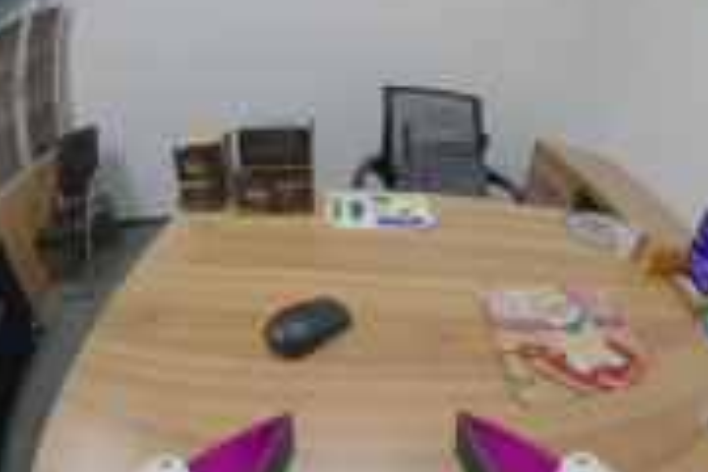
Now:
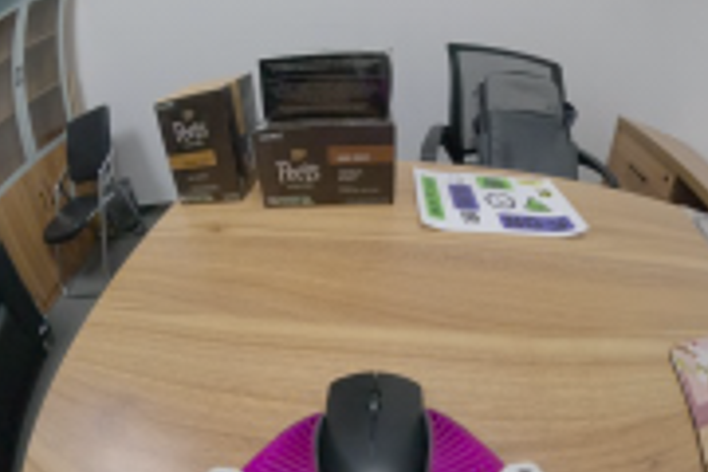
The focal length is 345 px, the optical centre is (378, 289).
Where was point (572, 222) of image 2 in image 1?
[425, 220]
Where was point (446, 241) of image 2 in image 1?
[338, 232]
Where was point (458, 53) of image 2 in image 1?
[392, 94]
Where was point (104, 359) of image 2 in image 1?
[144, 291]
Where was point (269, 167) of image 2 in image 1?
[241, 191]
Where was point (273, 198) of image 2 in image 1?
[242, 209]
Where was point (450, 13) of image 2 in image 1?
[392, 55]
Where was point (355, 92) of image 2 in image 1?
[291, 149]
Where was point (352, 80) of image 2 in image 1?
[289, 142]
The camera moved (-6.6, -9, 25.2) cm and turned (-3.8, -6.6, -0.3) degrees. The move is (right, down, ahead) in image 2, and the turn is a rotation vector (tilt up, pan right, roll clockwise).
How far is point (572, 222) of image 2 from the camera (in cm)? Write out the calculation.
In image 1: (425, 220)
Lens distortion: too large to triangulate
Depth by eye ≈ 35.0 cm
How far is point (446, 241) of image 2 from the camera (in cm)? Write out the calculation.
In image 1: (338, 232)
Lens distortion: small
Without the rotation = (338, 232) rotated by (3.8, 6.6, 0.3) degrees = (378, 209)
Parallax in x = 378 - 446 = -68 px
Pixels from centre = 378 - 378 = 0 px
Depth = (focal length · move right - pixels from centre · move ahead) / parallax = (345 · (-6.6) - 0 · 25.2) / (-68) = (-2277 - 0) / (-68) = -2277 / (-68) = 33.5 cm
